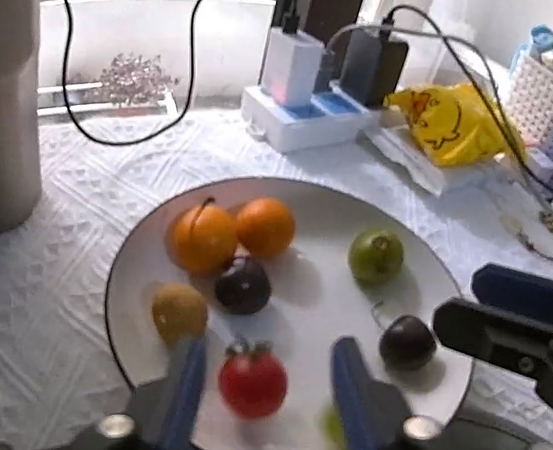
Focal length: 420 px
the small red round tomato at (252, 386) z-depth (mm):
141
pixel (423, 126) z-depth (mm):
324
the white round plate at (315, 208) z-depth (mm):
251
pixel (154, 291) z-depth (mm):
189
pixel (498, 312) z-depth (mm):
122
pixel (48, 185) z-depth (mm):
247
